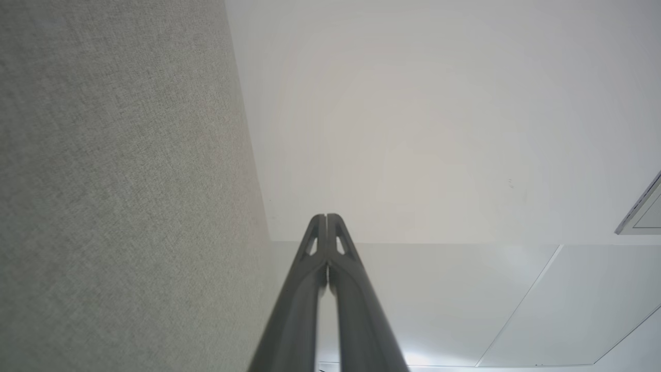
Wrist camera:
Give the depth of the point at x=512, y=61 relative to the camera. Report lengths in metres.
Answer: Somewhere near 0.429 metres.
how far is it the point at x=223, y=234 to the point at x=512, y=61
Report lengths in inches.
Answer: Roughly 21.0 inches.
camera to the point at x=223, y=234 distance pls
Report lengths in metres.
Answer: Somewhere near 0.285 metres.
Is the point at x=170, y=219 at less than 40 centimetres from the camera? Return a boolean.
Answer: True
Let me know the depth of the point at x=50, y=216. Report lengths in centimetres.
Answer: Close to 11.4 centimetres.
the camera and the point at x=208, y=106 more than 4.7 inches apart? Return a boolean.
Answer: True
